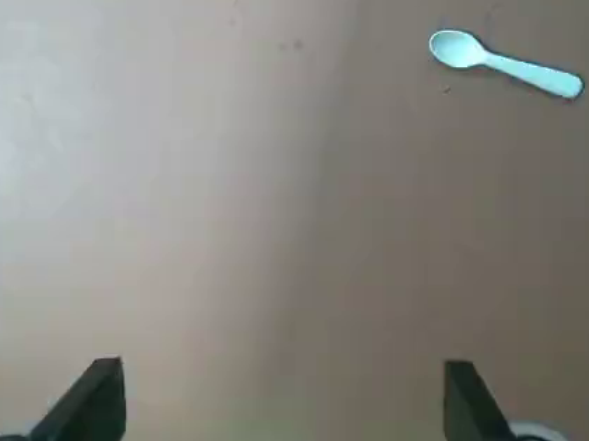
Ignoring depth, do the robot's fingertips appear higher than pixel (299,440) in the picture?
Yes.
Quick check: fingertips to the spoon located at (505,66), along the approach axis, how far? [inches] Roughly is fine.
15 inches.
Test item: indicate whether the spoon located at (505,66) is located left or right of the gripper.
Right.
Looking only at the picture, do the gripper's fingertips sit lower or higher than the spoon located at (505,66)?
Lower.
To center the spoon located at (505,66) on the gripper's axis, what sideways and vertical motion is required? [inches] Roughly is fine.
Right by 7 inches, up by 5 inches.
